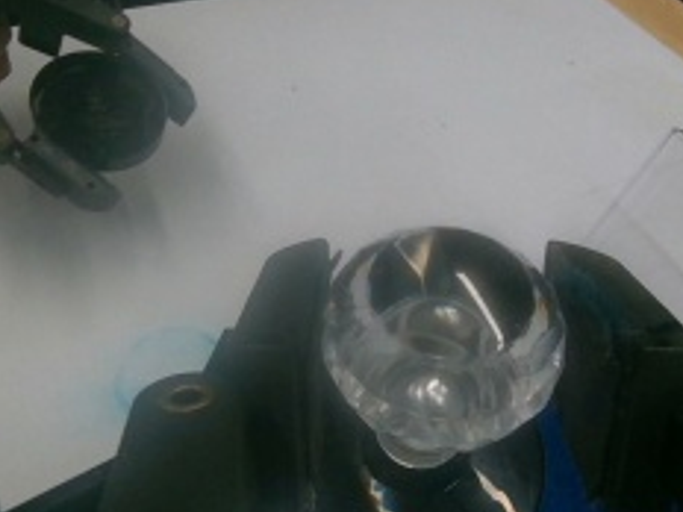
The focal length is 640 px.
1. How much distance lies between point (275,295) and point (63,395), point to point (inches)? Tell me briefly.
Between point (275,295) and point (63,395), the distance is 8.0 in.
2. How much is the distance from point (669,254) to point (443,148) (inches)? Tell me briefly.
Between point (669,254) and point (443,148), the distance is 6.1 in.
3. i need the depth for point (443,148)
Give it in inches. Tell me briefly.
The camera sees point (443,148) at a depth of 14.4 in.
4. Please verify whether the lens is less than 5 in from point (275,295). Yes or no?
yes
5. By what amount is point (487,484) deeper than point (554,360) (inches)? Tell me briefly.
From the viewpoint, point (487,484) is farther than point (554,360) by approximately 1.0 in.
